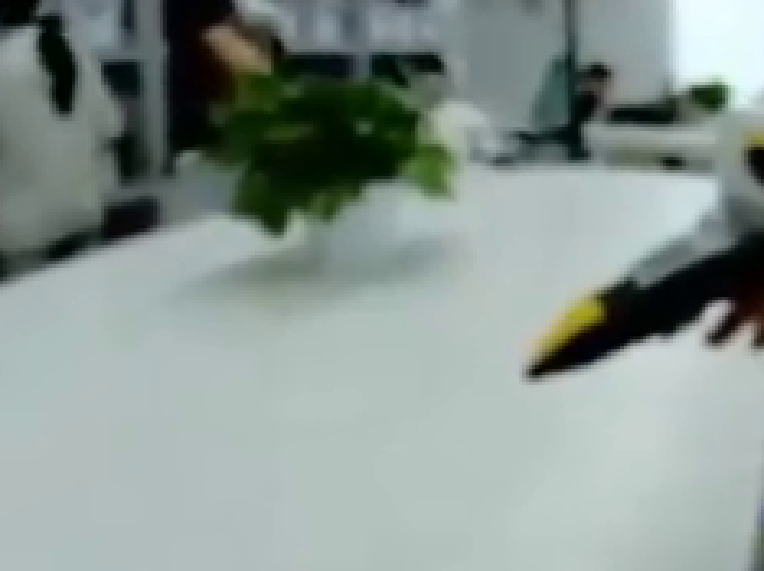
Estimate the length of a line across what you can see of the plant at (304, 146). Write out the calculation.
Actual size: about 28.4 cm
Endpoints: (222, 165), (426, 120)
Apparent size = sqrt((426 - 222)^2 + (165 - 120)^2) = 209 px
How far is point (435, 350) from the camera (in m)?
0.694
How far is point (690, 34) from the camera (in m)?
4.130
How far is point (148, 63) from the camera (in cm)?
220.5
